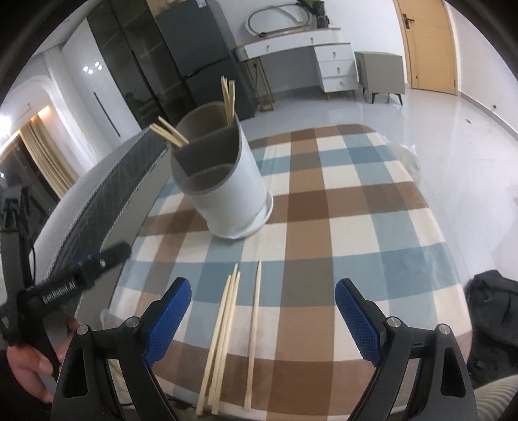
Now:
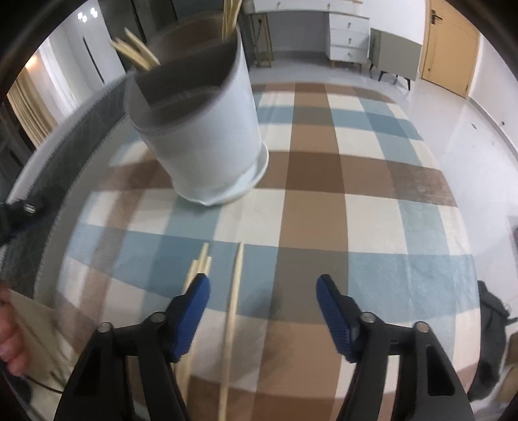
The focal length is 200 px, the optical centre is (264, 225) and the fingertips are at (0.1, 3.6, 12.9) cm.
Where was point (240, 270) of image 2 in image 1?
[260, 278]
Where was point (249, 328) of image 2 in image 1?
[268, 316]
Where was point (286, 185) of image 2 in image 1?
[287, 219]
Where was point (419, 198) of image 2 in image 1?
[390, 208]
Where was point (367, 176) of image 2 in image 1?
[346, 202]
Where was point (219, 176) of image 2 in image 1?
[241, 218]
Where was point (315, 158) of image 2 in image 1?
[307, 196]
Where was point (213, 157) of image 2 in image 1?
[235, 206]
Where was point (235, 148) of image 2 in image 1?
[248, 199]
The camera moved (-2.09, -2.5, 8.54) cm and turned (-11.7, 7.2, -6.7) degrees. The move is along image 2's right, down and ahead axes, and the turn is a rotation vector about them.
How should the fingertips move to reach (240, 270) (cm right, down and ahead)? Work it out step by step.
Same point in image 1: (260, 278)
Lens distortion: small
With the camera's turn undone = (260, 278) rotated by (11.7, -7.2, 6.7) degrees = (231, 234)
Shift in y = 234 − 270 = -36 px
Pixels from centre = 234 − 225 = 9 px
Depth = (focal length × move down − pixels from centre × move ahead) ÷ shift = (200 × (-2.5) − 9 × 8.54) ÷ (-36) = (-500 − 76.86) ÷ (-36) = -576.86 ÷ (-36) = 16.0 cm
Right of the camera = (x − centre x) × depth ÷ focal length = (240 − 264) × 16.0 ÷ 200 = -1.9 cm
Down from the camera = (y − centre y) × depth ÷ focal length = (270 − 225) × 16.0 ÷ 200 = 3.6 cm
Offset = (right, down, depth) − fingertips = (-1.9, 3.6, 16.0) − (0.1, 3.6, 12.9) = (-2.0, 0.0, 3.1) cm
Would closing now pinch that exact spot? no
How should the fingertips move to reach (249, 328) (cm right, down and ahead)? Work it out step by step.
Same point in image 1: (268, 316)
Lens distortion: large, but it has little effect on this depth
With the camera's turn undone = (268, 316) rotated by (11.7, -7.2, 6.7) degrees = (236, 269)
Shift in y = 269 − 328 = -59 px
Pixels from centre = 269 − 225 = 44 px
Depth = (focal length × move down − pixels from centre × move ahead) ÷ shift = (200 × (-2.5) − 44 × 8.54) ÷ (-59) = (-500 − 375.76) ÷ (-59) = -875.76 ÷ (-59) = 14.8 cm
Right of the camera ≈ -1.2 cm
Down from the camera ≈ 8.5 cm
Offset = (right, down, depth) − fingertips = (-1.2, 8.5, 14.8) − (0.1, 3.6, 12.9) = (-1.3, 4.9, 1.9) cm
Would closing now pinch that exact spot? no
